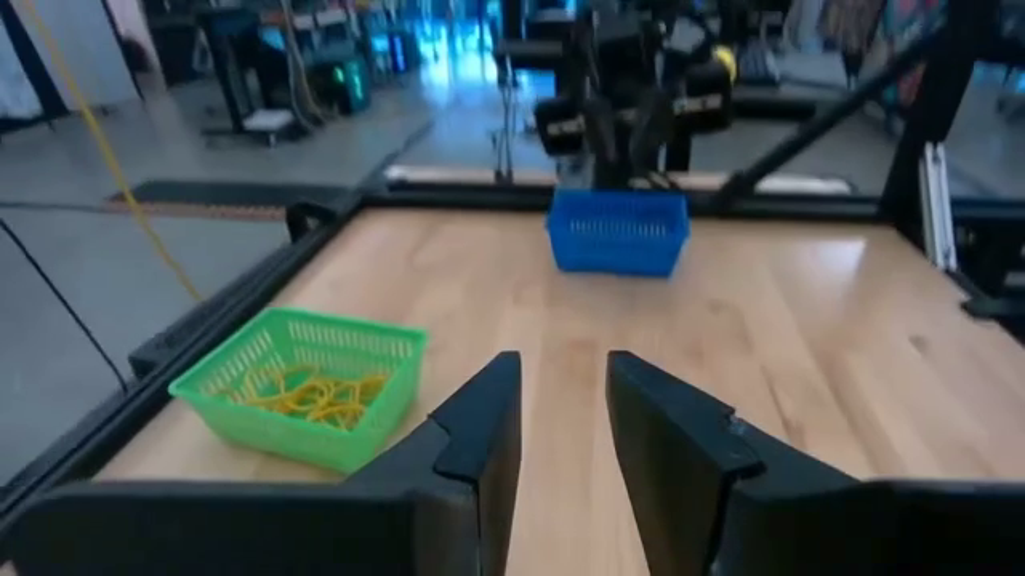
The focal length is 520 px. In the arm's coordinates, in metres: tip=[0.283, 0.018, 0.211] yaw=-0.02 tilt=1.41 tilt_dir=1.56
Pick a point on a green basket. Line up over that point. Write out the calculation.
Green basket: at (357, 349)
Going straight down, the gripper lands: below the image
Error right in the image ≈ -0.147 m
Error up in the image ≈ 0.263 m
Image right, in the arm's axes = (cos(yaw), sin(yaw)) = (cos(-0.02), sin(-0.02)) = (1.000, -0.020)
Image up, in the arm's axes = (-sin(yaw), cos(yaw)) = (0.020, 1.000)
Move = error right * image right + error up * image up = -0.147 * (1.000, -0.020) + 0.263 * (0.020, 1.000) = (-0.142, 0.266) m
New position = tip + move = (0.283, 0.018) + (-0.142, 0.266) = (0.141, 0.284) m
Distance to move = sqrt((-0.142)^2 + 0.266^2) = 0.302 m
Lined up already (within 0.02 m)? 0.302 >= 0.02, so no
